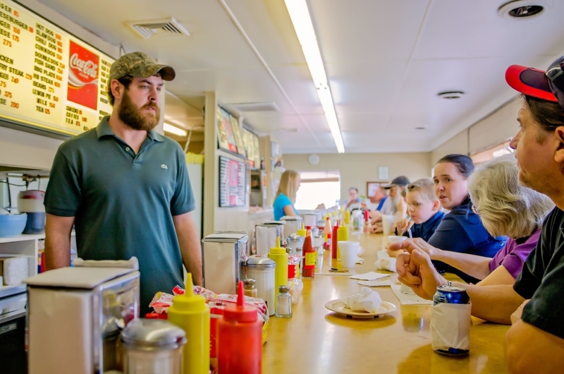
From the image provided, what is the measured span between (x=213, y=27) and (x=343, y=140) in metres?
6.95

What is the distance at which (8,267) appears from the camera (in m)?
2.63

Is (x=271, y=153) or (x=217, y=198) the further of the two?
(x=271, y=153)

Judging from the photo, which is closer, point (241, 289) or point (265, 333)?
point (241, 289)

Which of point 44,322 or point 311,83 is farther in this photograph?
point 311,83

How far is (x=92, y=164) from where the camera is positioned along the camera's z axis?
6.11ft

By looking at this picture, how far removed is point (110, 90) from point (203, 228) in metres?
3.66

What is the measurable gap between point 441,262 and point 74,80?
2942mm

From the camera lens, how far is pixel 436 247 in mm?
2496

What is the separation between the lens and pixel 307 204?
1322 centimetres

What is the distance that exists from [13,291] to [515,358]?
2941mm

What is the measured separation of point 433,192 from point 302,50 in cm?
176

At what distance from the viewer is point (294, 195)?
17.7 feet

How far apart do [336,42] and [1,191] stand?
3109 millimetres

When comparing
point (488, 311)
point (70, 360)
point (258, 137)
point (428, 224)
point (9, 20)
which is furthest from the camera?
point (258, 137)

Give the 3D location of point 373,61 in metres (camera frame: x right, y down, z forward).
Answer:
(0.94, -1.29, 4.23)

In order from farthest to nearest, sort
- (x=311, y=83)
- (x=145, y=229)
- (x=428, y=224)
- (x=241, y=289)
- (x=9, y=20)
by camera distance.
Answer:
(x=311, y=83), (x=428, y=224), (x=9, y=20), (x=145, y=229), (x=241, y=289)

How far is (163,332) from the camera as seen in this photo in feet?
2.12

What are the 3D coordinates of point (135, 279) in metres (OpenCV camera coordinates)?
(-0.28, 0.18, 0.78)

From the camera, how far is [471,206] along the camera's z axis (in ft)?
7.54

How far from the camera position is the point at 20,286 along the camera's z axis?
2758mm

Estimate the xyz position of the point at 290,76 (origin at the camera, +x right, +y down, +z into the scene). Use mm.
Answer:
(102, -1278, 4734)

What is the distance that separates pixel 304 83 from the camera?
197 inches
